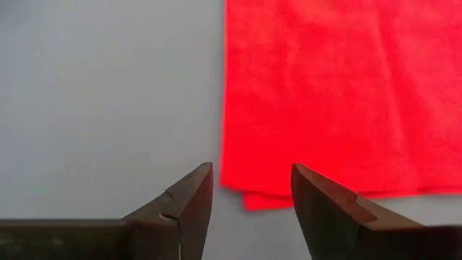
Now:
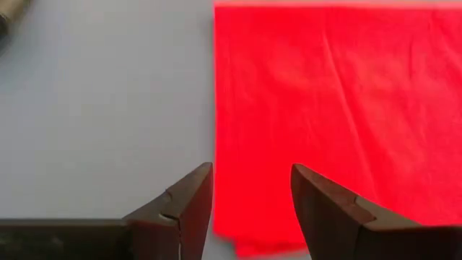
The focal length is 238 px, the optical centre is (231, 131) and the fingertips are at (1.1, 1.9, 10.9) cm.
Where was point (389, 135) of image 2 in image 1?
[430, 82]
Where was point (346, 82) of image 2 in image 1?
[385, 15]
